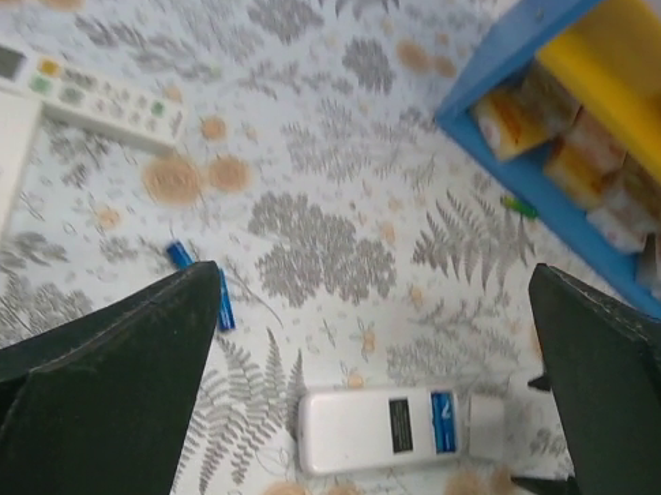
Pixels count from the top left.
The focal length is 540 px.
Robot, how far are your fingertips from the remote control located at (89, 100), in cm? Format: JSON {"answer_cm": 29.1}
